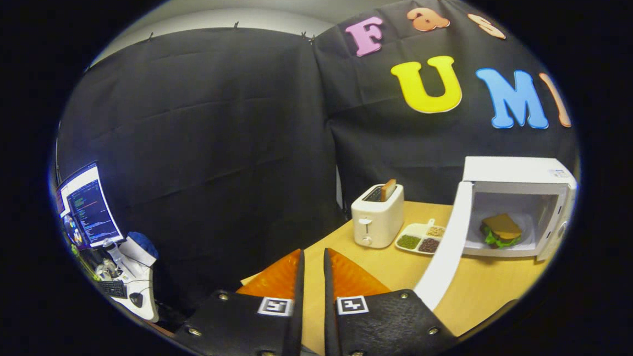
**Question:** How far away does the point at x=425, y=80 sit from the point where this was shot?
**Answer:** 57.7 cm.

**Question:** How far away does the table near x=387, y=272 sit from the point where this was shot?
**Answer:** 38.1 cm.

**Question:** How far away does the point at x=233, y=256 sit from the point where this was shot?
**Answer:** 71.0 cm.

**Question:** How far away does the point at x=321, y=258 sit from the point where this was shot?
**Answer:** 49.9 cm.

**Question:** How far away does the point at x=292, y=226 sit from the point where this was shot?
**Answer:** 89.6 cm.

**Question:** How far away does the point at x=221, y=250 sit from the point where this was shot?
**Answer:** 67.9 cm.

